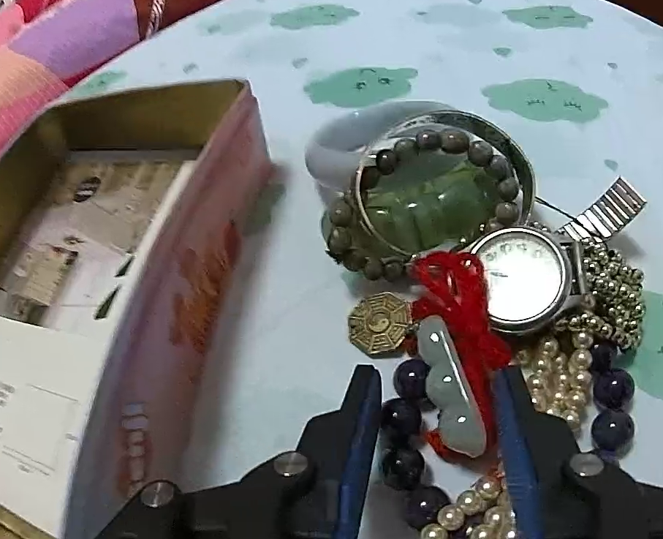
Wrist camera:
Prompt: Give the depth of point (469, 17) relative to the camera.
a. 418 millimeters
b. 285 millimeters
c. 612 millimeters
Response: b

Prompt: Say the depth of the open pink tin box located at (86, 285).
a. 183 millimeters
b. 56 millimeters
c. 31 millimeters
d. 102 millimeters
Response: a

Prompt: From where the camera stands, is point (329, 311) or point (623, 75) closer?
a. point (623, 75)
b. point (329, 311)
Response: b

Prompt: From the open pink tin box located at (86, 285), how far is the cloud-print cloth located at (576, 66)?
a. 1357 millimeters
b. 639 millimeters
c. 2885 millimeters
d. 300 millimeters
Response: d

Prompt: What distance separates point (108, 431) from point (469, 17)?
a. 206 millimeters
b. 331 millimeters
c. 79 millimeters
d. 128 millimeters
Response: b

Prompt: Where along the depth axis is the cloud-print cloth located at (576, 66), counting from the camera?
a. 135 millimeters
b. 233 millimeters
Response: b

